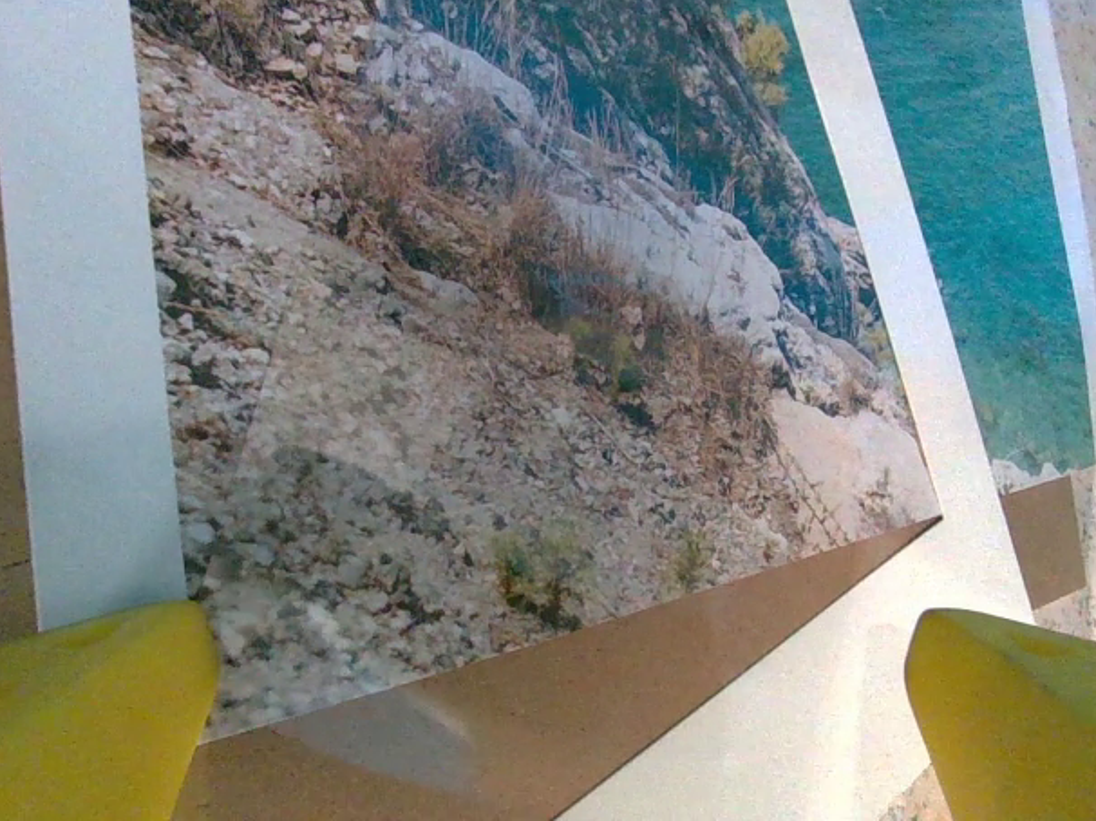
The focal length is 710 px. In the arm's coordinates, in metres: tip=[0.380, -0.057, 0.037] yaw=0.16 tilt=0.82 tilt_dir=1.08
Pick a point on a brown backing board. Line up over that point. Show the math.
Brown backing board: at (565, 695)
Spot straight below the gripper: (472, 615)
Gap right in the picture ≈ 0.019 m
Gap up in the picture ≈ -0.015 m
Picture right, in the arm's axes = (cos(yaw), sin(yaw)) = (cos(0.16), sin(0.16)) = (0.987, 0.159)
Picture up, in the arm's axes = (-sin(yaw), cos(yaw)) = (-0.159, 0.987)
Move = gap right × picture right + gap up × picture up = 0.019 × (0.987, 0.159) + (-0.015) × (-0.159, 0.987) = (0.021, -0.012) m
New position = tip + move = (0.380, -0.057) + (0.021, -0.012) = (0.401, -0.069) m
Distance to move = √(0.021² + (-0.012)²) = 0.024 m
Lined up before the move (within 0.02 m)? 0.024 ≥ 0.02, so no
